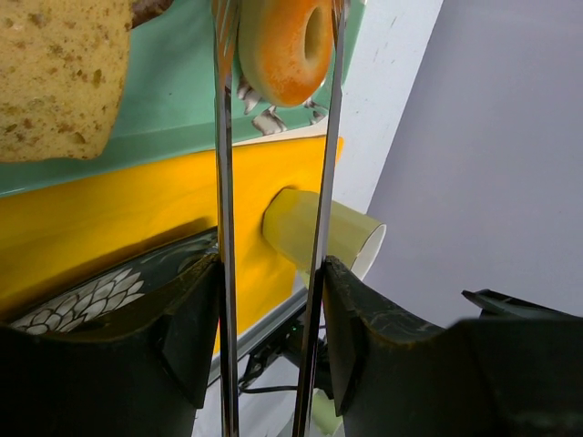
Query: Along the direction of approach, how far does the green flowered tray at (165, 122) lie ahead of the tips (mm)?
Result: 107
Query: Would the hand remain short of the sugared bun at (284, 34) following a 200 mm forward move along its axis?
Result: no
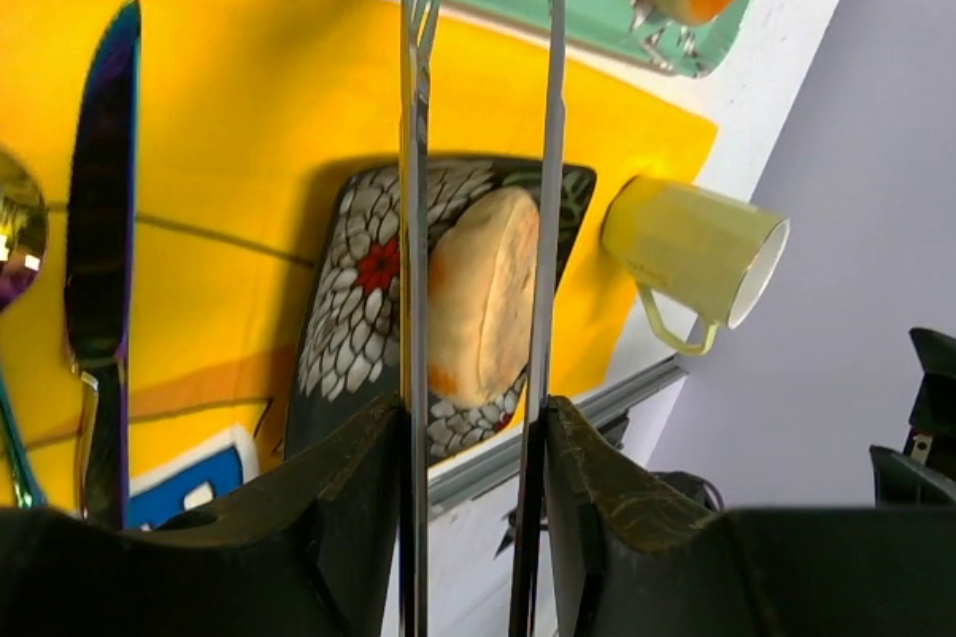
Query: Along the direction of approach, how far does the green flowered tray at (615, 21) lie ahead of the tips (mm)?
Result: 276
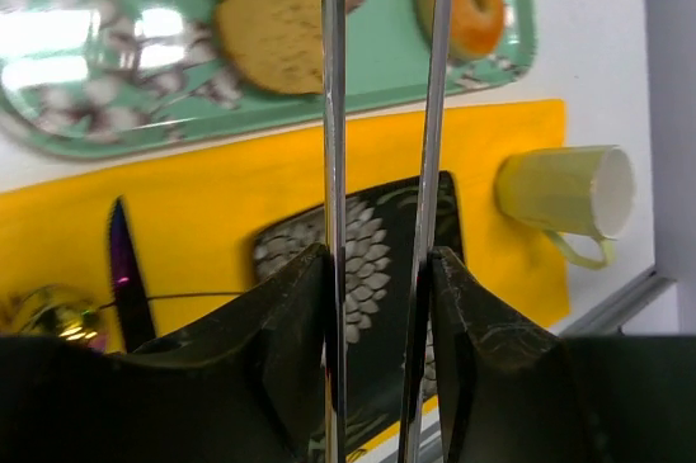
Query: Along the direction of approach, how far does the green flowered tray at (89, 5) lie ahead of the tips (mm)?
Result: 166
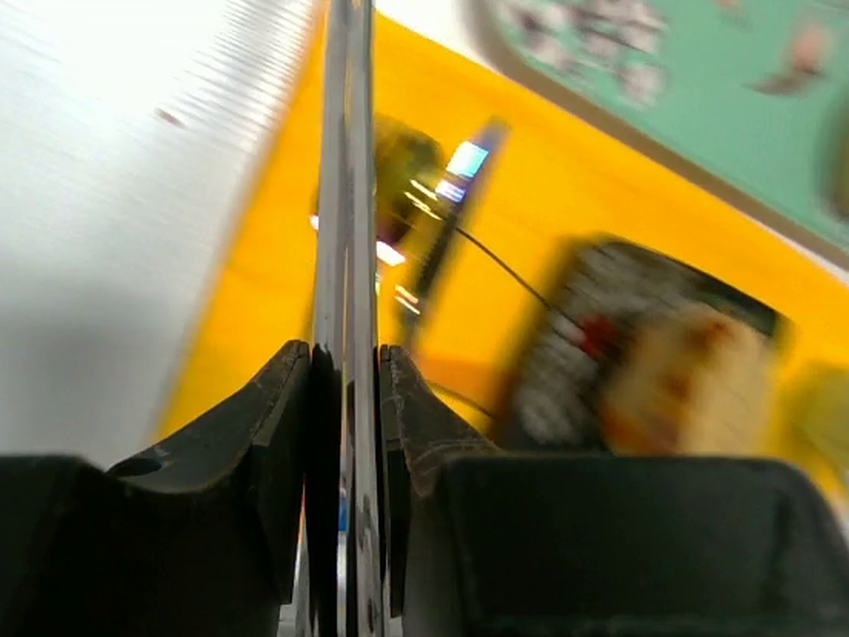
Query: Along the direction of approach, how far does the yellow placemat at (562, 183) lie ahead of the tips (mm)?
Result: 175
